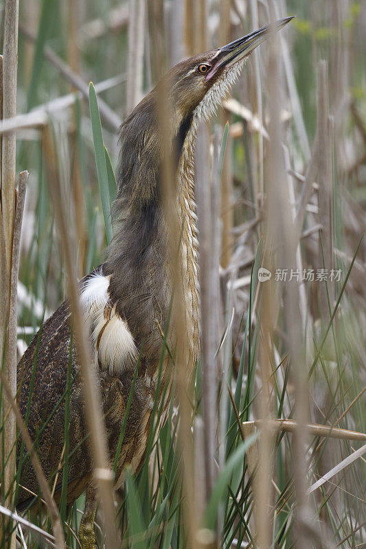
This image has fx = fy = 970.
Camera-to-american bittern range?
About 34.0in
